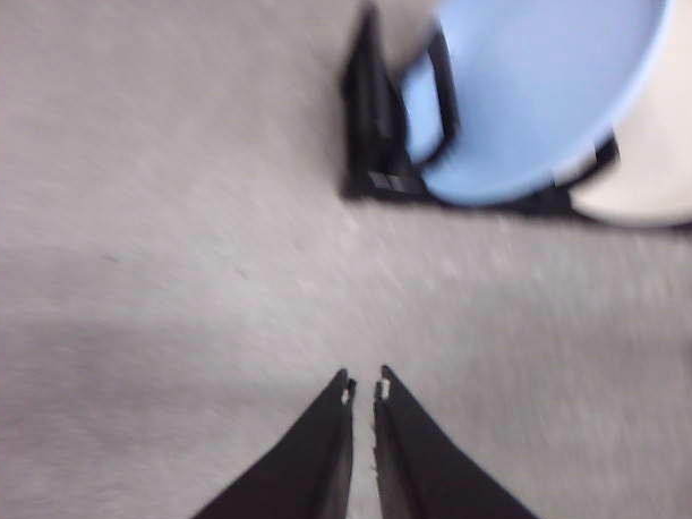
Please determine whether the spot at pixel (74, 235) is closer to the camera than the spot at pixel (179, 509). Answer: no
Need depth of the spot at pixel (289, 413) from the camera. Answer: ~11.4 inches
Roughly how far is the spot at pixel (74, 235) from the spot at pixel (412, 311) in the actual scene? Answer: ~8.3 inches
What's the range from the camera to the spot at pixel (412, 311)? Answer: ~13.4 inches
